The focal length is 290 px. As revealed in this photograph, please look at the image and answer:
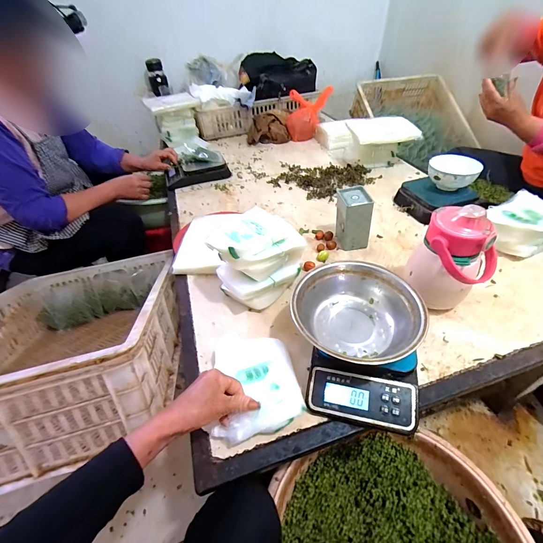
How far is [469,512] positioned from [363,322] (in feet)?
1.171

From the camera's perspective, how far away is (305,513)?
1.559ft

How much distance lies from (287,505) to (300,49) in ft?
6.896

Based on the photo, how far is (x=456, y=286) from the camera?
0.485 m

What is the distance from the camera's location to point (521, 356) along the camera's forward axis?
1.533 ft

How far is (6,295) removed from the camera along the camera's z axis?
28.87 inches

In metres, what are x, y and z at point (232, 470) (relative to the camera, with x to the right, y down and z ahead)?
(-0.051, 0.260, 0.378)

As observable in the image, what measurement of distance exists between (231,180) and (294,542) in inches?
36.50

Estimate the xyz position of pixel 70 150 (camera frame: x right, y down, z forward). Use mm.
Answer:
(-733, -441, 1049)

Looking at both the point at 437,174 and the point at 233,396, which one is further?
the point at 437,174

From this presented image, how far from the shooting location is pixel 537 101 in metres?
0.875

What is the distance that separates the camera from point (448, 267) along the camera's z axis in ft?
1.513

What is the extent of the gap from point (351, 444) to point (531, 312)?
1.340 ft

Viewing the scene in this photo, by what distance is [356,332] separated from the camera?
0.460 meters

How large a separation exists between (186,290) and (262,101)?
1.032m

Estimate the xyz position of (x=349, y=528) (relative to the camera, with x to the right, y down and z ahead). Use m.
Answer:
(0.124, 0.411, 0.462)

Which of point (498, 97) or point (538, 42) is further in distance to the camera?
point (538, 42)

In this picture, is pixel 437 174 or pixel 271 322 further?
pixel 437 174

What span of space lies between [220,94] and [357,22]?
1083mm

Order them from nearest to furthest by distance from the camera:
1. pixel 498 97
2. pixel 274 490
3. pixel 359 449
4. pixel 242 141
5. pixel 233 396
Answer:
pixel 233 396, pixel 274 490, pixel 359 449, pixel 498 97, pixel 242 141

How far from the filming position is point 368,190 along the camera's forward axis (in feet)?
2.902

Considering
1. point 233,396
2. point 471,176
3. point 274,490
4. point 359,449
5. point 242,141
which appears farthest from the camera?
point 242,141

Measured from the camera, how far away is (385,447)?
524 millimetres
